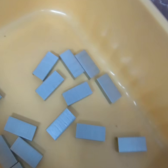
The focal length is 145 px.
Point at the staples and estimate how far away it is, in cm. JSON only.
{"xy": [61, 124], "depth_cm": 13.7}
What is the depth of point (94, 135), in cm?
13.6
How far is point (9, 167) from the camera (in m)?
0.125
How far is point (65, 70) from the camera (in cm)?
14.9
